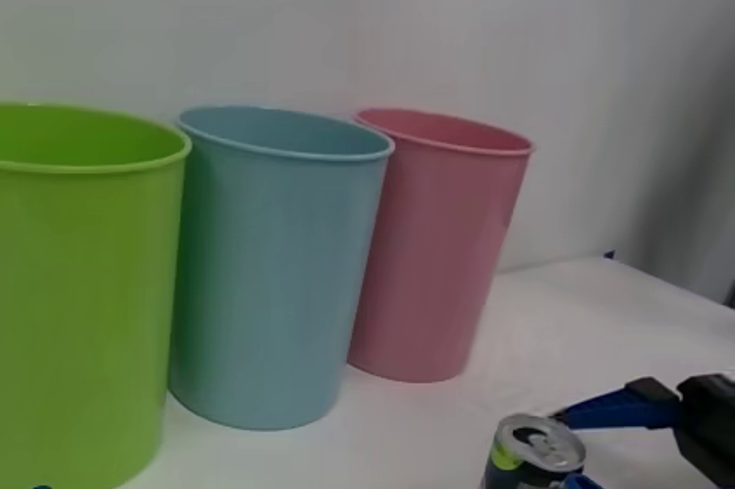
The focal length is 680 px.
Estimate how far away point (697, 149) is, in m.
1.127
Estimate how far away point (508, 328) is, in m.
0.772
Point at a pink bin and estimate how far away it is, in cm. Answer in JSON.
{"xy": [444, 214], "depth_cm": 55.9}
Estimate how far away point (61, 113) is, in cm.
47.3
